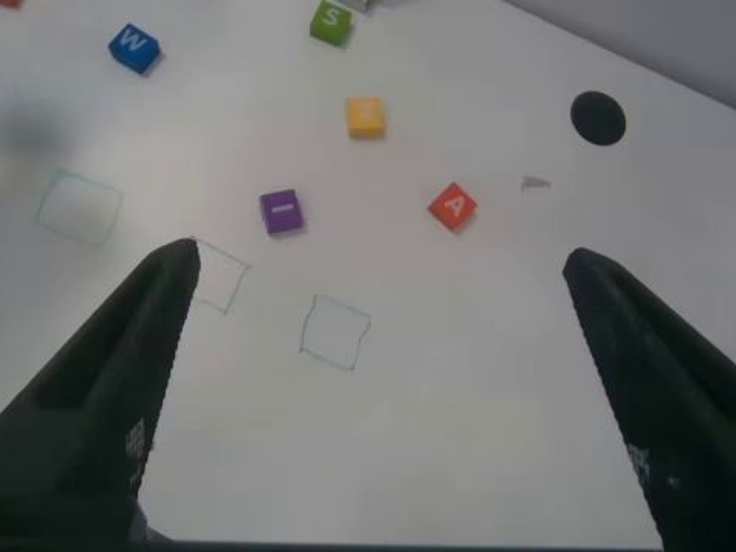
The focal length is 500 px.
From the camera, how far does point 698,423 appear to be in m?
0.083

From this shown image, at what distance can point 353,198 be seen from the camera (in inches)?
17.14

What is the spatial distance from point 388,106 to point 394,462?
311mm

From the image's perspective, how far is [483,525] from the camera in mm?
396

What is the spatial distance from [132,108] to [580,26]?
0.445 meters

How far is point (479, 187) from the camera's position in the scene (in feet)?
1.514

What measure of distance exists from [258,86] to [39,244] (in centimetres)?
22.5

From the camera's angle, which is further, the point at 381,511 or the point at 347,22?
the point at 347,22

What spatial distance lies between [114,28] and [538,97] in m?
0.399

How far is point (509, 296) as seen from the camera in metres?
0.444

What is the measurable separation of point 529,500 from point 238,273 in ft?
0.985

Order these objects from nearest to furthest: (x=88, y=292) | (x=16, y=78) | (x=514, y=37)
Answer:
(x=88, y=292) → (x=16, y=78) → (x=514, y=37)

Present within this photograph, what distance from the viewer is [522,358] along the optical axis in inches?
17.07

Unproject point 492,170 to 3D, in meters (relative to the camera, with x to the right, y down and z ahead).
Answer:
(0.115, -0.097, 0.468)

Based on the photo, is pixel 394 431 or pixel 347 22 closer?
pixel 394 431

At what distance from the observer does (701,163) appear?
20.35 inches

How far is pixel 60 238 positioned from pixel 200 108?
158mm

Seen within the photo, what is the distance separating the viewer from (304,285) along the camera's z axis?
0.410 m

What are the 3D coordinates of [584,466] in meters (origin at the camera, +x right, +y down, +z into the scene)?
(0.182, 0.160, 0.423)

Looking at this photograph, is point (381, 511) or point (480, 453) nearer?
point (381, 511)

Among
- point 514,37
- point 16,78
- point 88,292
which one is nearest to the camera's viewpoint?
point 88,292

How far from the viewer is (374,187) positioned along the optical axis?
0.442m

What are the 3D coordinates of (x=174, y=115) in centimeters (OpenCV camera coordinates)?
(-16.7, -13.8, 42.0)
